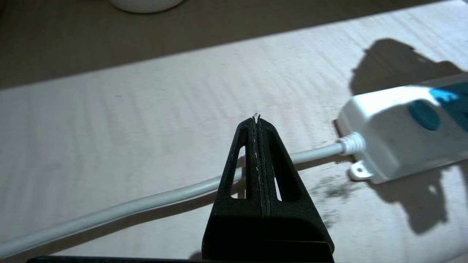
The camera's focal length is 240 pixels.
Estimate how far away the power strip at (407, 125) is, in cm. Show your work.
Real size ≈ 6.0 cm
Edge pixels: (399, 86), (417, 172)
Apparent size = √((417 − 399)² + (172 − 86)²) = 88 px
Depth = focal length × real size / apparent size = 240 × 6.0 / 88 = 16.4 cm
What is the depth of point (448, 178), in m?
0.165
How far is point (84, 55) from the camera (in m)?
0.221
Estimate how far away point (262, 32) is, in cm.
24.0
